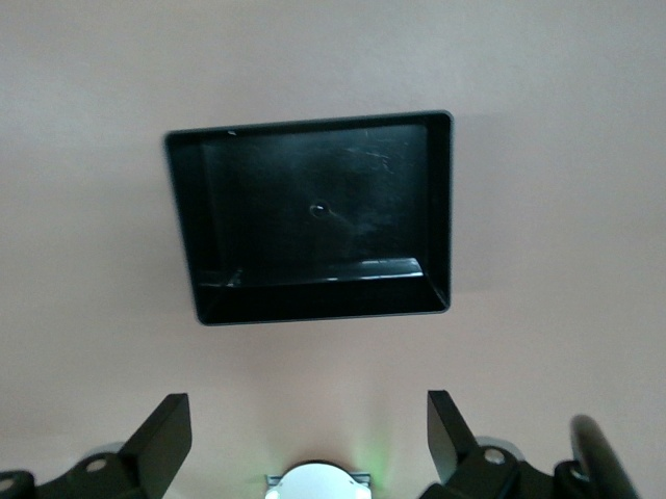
Please give distance of the spot at x=269, y=166 from the spot at x=227, y=205. I need it in cm. Just the number.
8.2
what is distance of the spot at x=227, y=205 to the camera
I need it in cm. Just the number.
56.6
what depth is the spot at x=269, y=166 at
I need it in cm. Just the number.
54.6
If you stretched a string from the spot at x=244, y=233 straight to the spot at x=552, y=136, how long would it be? I need it in cm. Just the number.
43.6
Does the spot at x=394, y=376 or the spot at x=552, y=136 sit farther from the camera?
spot at x=394, y=376
Estimate the distance between the camera and the spot at x=244, y=233. I need it in cm. Just the number.
57.9
depth from camera for the spot at x=351, y=107
I need it in cm. Just the number.
51.7
Estimate the camera's range to the spot at x=83, y=182. I need it in cm. Just the number.
55.9
